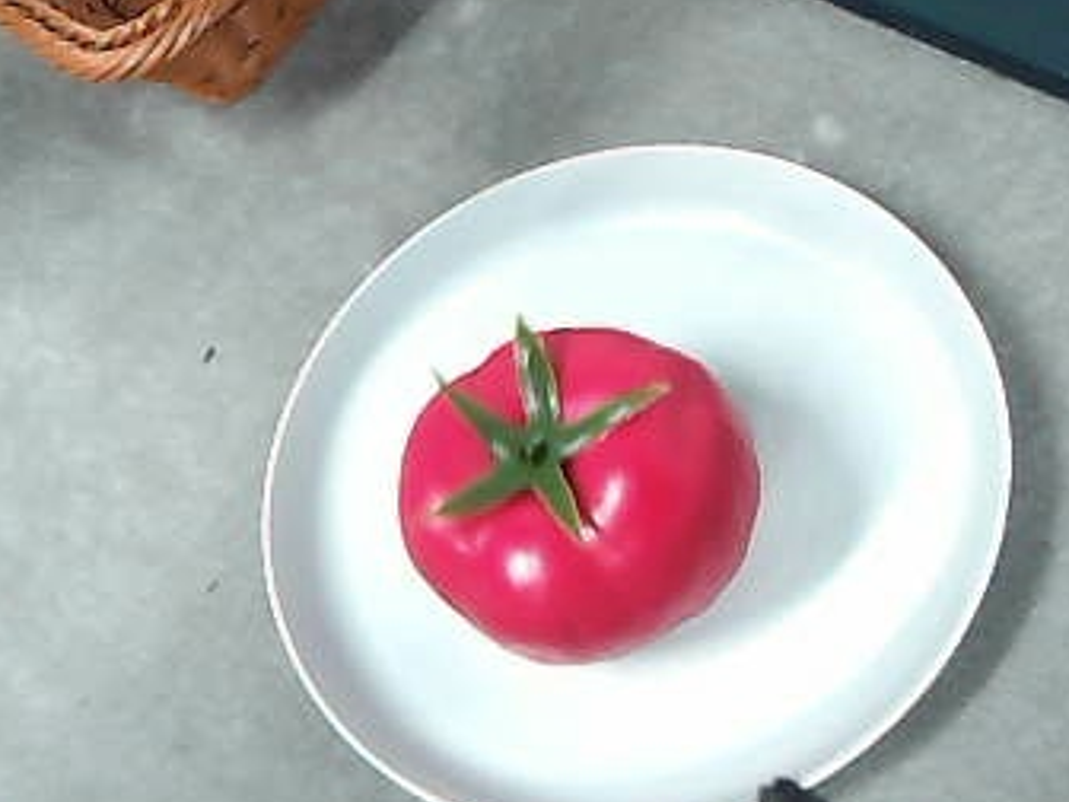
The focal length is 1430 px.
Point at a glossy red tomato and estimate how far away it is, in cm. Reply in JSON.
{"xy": [583, 488], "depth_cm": 30.6}
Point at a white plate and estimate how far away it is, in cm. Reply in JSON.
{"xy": [851, 354], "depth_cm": 35.6}
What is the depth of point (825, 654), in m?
0.33
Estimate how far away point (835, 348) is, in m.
0.36
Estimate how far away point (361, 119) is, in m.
0.45
